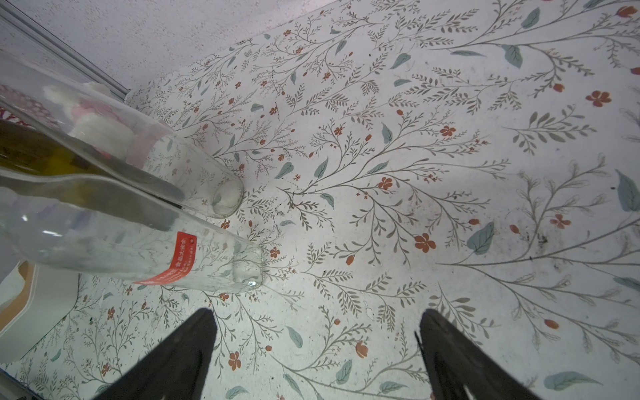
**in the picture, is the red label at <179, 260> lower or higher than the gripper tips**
higher

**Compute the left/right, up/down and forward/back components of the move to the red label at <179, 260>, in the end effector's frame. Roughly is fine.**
left 12 cm, down 5 cm, forward 9 cm

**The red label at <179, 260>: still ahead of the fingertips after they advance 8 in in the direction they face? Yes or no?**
no

